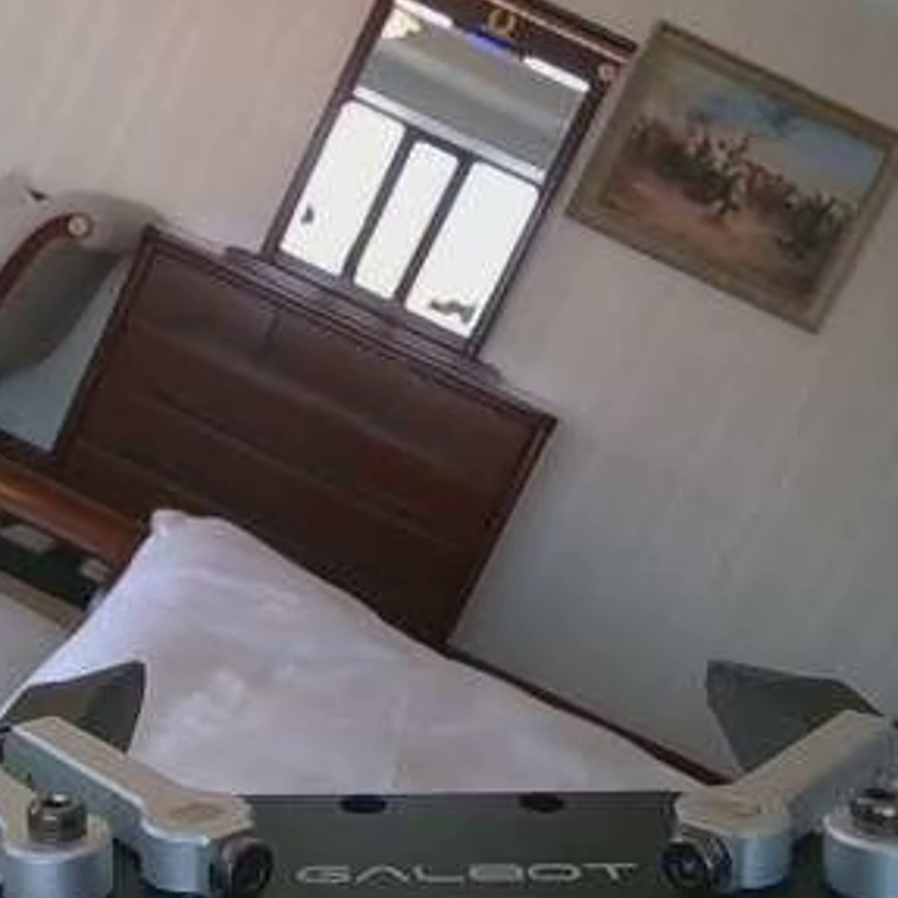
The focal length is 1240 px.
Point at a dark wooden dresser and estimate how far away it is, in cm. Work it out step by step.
Location: (242, 395)
Edge pixels: (101, 347), (506, 521)
Apparent size = sqrt((506 - 101)^2 + (521 - 347)^2) = 441 px
Actual size ≈ 110.1 cm
Distance = focal length * actual size / apparent size = 1240 * 110.1 / 441 = 309.6 cm
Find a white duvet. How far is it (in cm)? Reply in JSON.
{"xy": [283, 693], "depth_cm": 124.7}
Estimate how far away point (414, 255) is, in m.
3.448
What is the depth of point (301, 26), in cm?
341.2
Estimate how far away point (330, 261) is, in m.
3.458
